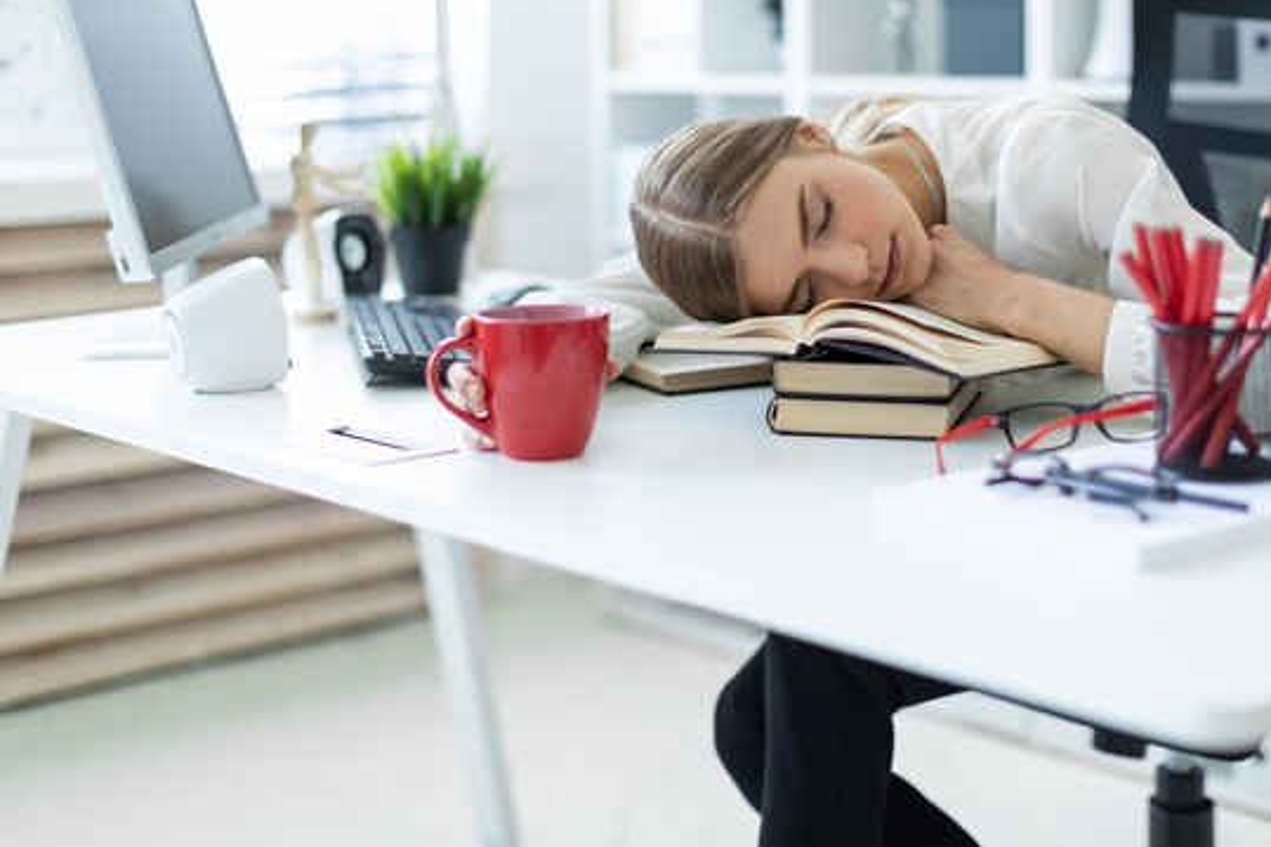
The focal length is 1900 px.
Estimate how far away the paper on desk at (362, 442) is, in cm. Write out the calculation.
Opposite edges: (286, 436), (458, 451)
Actual size ~ 12.2 cm
Apparent size = sqrt((458 - 286)**2 + (451 - 436)**2) = 173 px
Distance from the camera = focal length * actual size / apparent size = 1900 * 12.2 / 173 = 134.0 cm
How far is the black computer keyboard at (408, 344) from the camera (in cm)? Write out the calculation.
Opposite edges: (345, 314), (463, 314)
Actual size ~ 10.6 cm
Apparent size = 463 - 345 = 118 px
Distance from the camera = focal length * actual size / apparent size = 1900 * 10.6 / 118 = 170.7 cm
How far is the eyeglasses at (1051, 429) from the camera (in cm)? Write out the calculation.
Opposite edges: (934, 452), (1154, 396)
Actual size ~ 15.7 cm
Apparent size = sqrt((1154 - 934)**2 + (452 - 396)**2) = 227 px
Distance from the camera = focal length * actual size / apparent size = 1900 * 15.7 / 227 = 131.4 cm
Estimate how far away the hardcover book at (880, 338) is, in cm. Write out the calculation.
Opposite edges: (670, 328), (1058, 364)
Actual size ~ 27.1 cm
Apparent size = sqrt((1058 - 670)**2 + (364 - 328)**2) = 390 px
Distance from the camera = focal length * actual size / apparent size = 1900 * 27.1 / 390 = 132.0 cm
